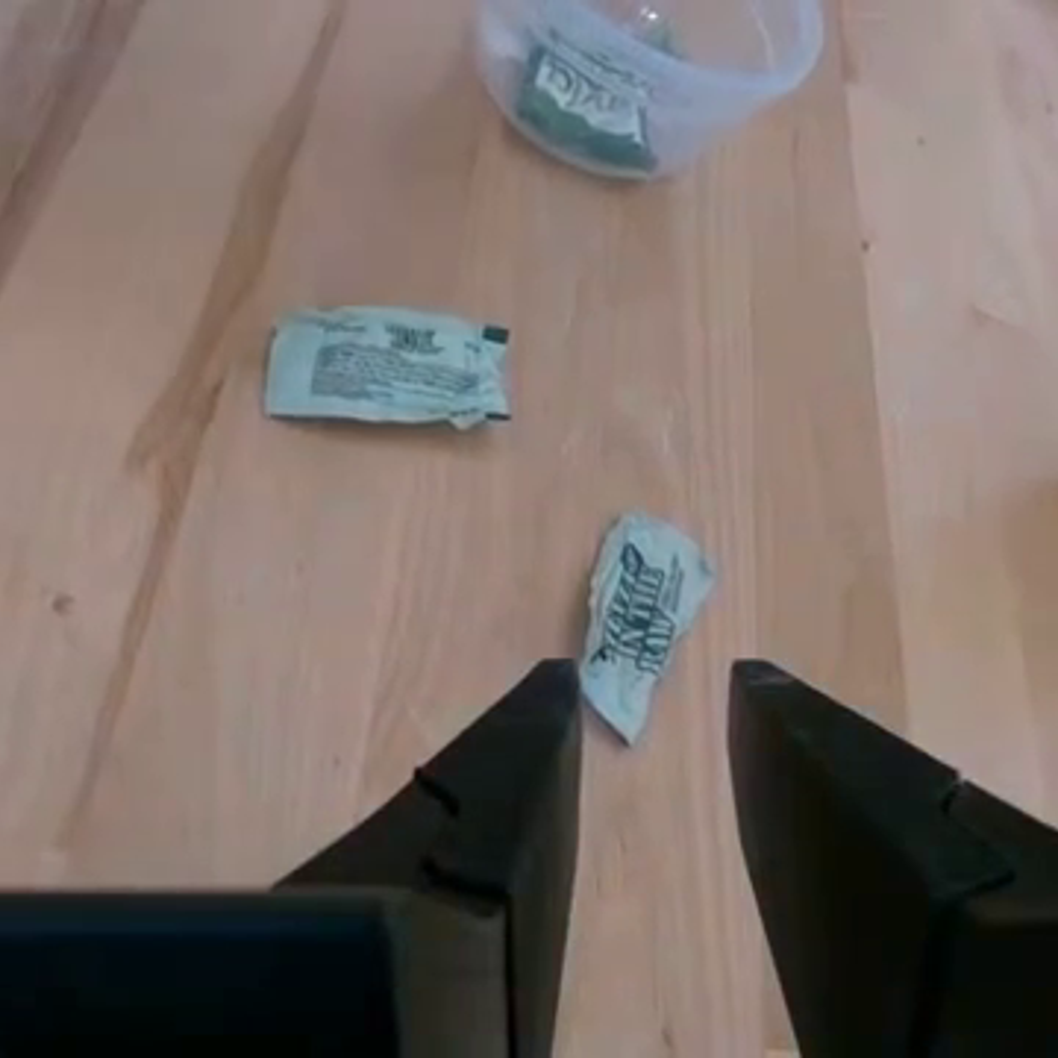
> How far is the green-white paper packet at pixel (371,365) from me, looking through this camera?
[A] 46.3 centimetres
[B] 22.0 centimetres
B
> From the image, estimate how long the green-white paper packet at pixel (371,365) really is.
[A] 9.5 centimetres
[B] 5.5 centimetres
B
